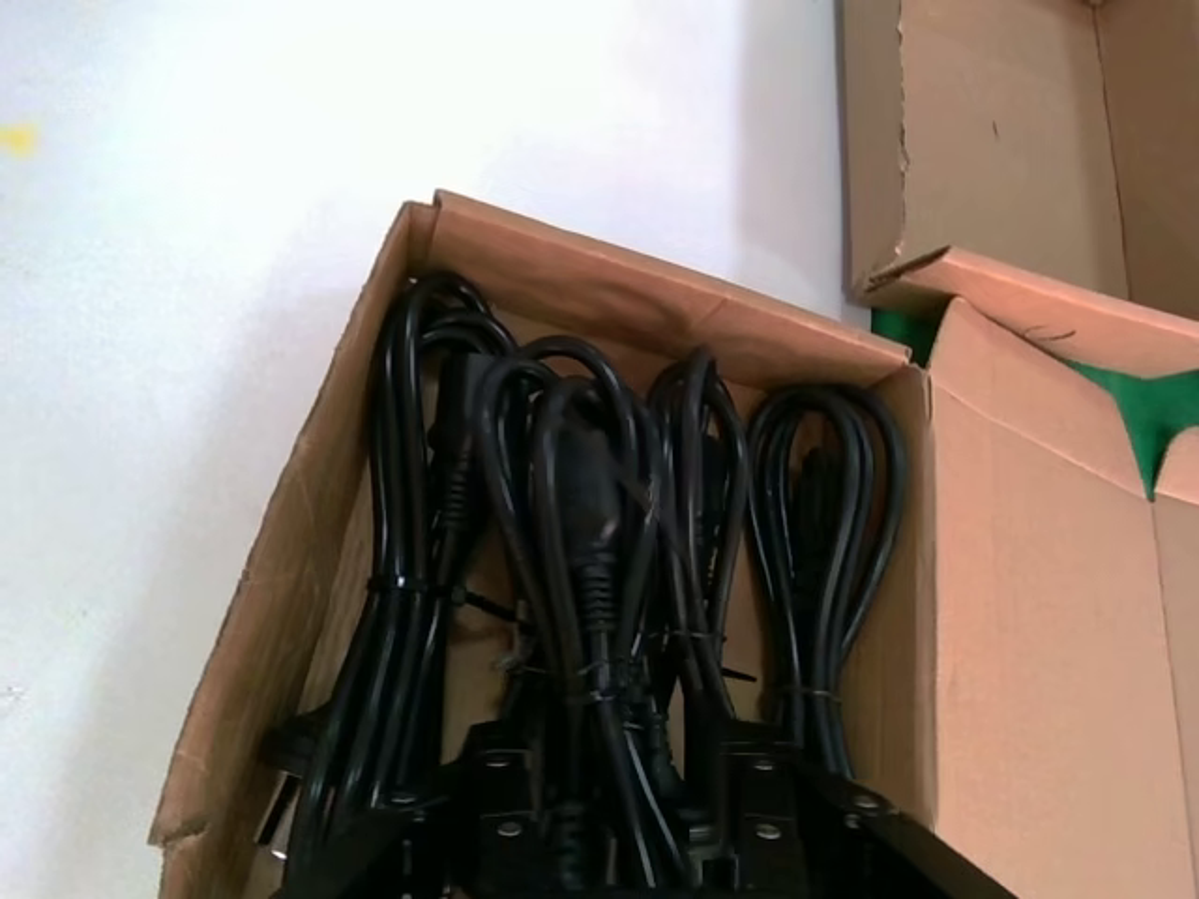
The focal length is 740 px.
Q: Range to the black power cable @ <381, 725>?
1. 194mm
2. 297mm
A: 1.
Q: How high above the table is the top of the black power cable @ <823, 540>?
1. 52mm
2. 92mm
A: 1.
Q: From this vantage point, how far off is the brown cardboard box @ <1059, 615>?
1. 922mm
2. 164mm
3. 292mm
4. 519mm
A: 3.
